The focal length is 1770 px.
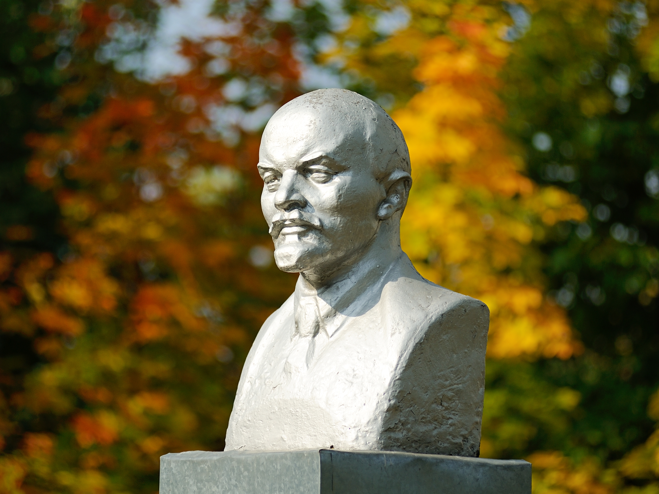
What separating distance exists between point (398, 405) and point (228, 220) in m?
8.41

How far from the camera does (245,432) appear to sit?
6.01m

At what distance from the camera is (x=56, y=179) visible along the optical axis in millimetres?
14347

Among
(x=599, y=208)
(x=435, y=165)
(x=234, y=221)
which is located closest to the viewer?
(x=435, y=165)

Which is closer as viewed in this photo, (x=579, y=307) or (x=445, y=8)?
(x=445, y=8)

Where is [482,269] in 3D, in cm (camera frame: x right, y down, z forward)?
(101, 15, 1174)

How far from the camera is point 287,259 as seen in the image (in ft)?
18.5

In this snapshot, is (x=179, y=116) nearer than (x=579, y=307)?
Yes

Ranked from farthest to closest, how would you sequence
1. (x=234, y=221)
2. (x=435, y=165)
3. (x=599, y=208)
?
(x=599, y=208) → (x=234, y=221) → (x=435, y=165)

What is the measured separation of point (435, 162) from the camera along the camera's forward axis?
1135 cm

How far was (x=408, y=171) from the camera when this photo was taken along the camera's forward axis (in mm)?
6018

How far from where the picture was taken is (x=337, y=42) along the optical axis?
43.8 feet

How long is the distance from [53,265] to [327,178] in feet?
29.4

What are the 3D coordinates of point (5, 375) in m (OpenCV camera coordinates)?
(-2.66, 1.06, 14.46)

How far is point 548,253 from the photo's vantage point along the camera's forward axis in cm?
1597

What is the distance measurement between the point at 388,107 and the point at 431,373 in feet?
25.9

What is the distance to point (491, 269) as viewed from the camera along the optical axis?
11971mm

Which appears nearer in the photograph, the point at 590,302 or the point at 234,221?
the point at 234,221

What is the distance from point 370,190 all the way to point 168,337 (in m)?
7.38

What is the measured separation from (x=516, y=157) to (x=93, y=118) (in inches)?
137

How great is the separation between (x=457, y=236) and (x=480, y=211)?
51 cm

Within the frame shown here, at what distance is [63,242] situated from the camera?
637 inches

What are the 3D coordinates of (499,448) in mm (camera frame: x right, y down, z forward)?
(1212, 1438, 12652)
